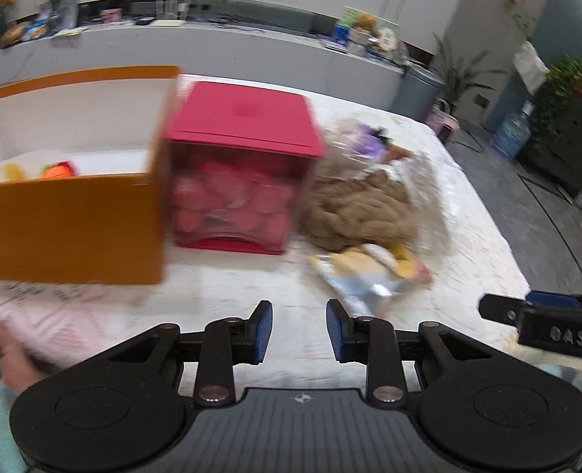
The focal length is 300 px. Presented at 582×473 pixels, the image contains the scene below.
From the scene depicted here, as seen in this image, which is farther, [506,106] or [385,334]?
[506,106]

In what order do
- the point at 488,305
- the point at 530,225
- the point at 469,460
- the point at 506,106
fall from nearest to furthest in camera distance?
the point at 469,460 < the point at 488,305 < the point at 530,225 < the point at 506,106

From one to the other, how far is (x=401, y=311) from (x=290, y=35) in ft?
5.897

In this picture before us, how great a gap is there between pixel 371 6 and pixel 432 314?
6.362ft

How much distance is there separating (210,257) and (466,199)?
0.446 meters

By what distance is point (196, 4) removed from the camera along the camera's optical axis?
1.371 metres

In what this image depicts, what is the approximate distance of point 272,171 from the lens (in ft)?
0.748

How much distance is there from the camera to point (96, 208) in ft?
0.531

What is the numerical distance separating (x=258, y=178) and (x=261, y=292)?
100 mm

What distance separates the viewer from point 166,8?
131.5 centimetres

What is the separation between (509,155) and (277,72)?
2.009 m

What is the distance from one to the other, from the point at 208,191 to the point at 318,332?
0.151 metres

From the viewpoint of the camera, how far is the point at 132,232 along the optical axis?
0.611ft

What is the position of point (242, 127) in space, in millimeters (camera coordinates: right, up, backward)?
(-38, 84, -218)

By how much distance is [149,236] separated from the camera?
194mm

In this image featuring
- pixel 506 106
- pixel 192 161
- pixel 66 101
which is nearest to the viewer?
pixel 192 161

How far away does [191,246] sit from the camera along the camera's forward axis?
0.276m

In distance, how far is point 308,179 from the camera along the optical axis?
0.239 m

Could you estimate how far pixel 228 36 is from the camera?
1369 mm

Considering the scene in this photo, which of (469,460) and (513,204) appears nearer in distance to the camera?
(469,460)

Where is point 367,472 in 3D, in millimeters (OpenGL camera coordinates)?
(13, -42, -39)

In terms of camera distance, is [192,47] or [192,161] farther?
[192,47]

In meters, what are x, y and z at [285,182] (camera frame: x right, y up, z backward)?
(-0.004, 0.043, -0.238)
